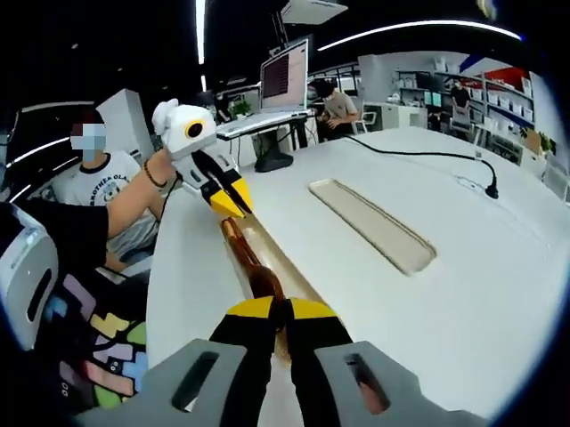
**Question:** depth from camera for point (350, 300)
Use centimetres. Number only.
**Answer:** 14.9

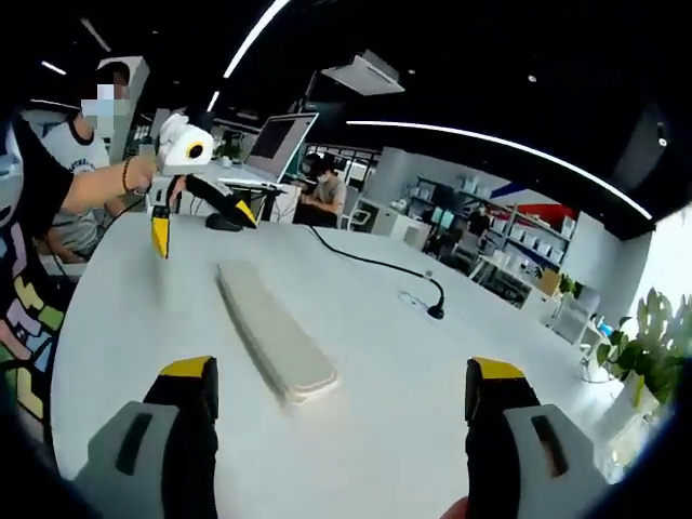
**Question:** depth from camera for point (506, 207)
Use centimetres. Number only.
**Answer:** 377.3

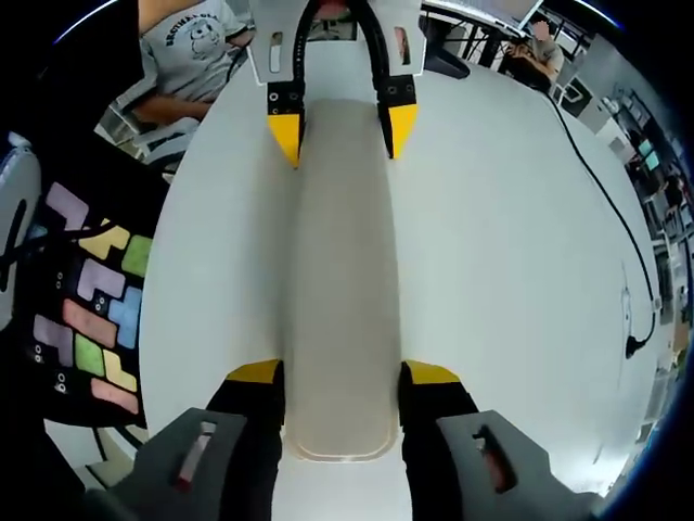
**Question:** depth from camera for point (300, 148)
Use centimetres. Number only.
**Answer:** 14.2

